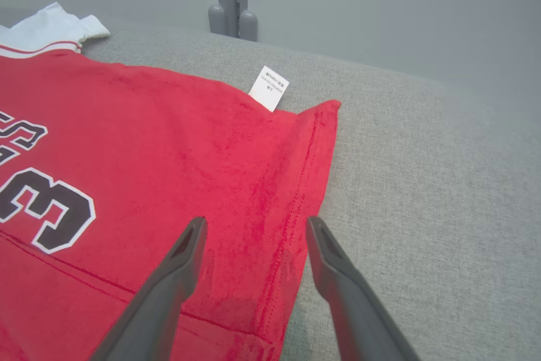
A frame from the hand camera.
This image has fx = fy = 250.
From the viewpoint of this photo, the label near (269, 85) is twenty centimetres away.
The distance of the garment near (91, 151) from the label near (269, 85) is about fourteen centimetres.
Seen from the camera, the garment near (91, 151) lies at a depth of eighteen centimetres.
